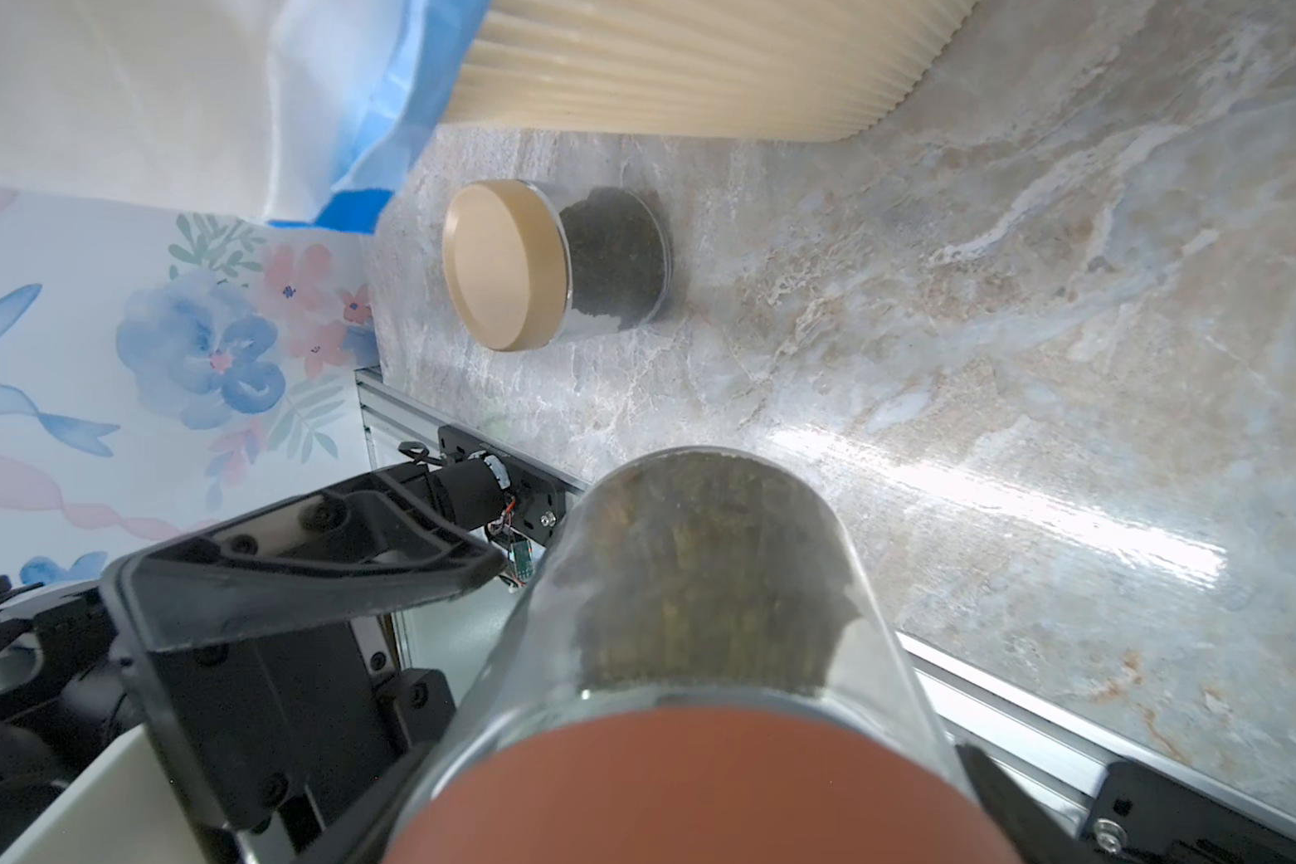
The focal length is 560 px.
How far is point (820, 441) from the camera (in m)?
0.33
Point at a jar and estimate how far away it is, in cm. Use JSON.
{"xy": [555, 256], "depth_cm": 28.2}
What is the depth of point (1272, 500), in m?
0.21
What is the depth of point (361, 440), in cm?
76.8
